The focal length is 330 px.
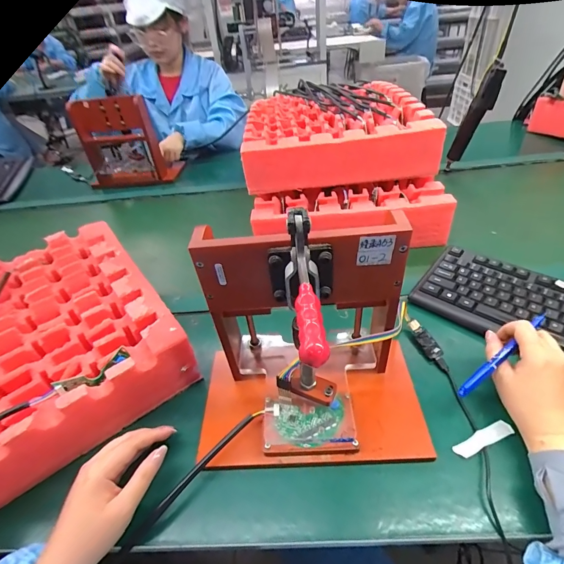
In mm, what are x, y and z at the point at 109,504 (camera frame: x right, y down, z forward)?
(-152, 197, 296)

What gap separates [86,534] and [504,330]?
0.457m

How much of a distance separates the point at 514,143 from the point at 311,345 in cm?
130.1

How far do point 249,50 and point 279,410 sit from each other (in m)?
2.684

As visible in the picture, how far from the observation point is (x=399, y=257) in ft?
0.971

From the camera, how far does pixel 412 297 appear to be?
1.634 ft

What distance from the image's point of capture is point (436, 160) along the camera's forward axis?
0.592 m

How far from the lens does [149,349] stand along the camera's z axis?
1.263 ft

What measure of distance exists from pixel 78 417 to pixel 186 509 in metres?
0.147

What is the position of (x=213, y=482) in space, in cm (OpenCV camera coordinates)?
(-7.3, 21.2, 35.5)

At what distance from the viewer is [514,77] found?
1349mm

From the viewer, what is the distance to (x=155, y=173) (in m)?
1.012

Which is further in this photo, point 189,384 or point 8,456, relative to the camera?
point 189,384

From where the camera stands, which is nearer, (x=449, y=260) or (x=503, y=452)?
(x=503, y=452)

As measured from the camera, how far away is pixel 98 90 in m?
0.984

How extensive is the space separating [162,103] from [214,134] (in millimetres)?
339

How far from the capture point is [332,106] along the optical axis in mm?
759

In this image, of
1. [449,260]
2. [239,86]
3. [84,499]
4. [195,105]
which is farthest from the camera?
[239,86]

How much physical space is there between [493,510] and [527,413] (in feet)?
0.311

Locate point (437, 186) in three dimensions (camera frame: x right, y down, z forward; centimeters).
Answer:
(28.4, -17.3, 61.0)

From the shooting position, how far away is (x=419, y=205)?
567 millimetres

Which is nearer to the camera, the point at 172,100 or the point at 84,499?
the point at 84,499

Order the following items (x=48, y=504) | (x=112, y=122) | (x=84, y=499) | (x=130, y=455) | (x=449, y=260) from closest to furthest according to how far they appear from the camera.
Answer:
(x=84, y=499)
(x=130, y=455)
(x=48, y=504)
(x=449, y=260)
(x=112, y=122)
